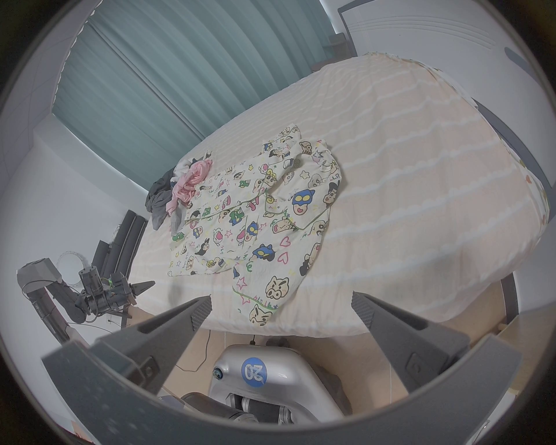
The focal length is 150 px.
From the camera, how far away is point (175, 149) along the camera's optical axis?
5.161 feet

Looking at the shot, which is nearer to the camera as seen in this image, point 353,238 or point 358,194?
point 353,238

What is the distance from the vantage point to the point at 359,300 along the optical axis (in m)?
0.082

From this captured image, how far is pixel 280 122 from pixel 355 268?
64.9cm

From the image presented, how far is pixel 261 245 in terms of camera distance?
0.305 meters

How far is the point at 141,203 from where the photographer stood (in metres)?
1.989

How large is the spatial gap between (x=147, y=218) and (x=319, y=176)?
289.5 centimetres

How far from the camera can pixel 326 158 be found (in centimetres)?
33.3

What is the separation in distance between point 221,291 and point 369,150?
18.35 inches

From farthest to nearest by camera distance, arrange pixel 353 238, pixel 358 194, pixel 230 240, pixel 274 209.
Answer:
pixel 230 240 → pixel 274 209 → pixel 358 194 → pixel 353 238

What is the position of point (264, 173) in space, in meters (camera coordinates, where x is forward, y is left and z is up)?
(0.443, 0.040, 0.148)

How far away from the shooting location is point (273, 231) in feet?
0.993

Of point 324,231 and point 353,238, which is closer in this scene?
point 353,238

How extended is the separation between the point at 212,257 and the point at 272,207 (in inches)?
8.46

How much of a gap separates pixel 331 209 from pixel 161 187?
0.855 meters

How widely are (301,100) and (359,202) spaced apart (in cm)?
66.8

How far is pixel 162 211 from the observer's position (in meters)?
0.674

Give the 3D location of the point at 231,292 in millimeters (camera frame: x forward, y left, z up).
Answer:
(306, 102, -154)

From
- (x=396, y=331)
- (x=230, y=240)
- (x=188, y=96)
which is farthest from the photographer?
(x=188, y=96)

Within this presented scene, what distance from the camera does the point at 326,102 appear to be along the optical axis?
460 mm

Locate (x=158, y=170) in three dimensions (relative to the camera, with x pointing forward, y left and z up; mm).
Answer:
(1838, 1825, 795)

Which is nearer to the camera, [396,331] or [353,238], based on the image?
[396,331]

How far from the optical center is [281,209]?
0.318 meters
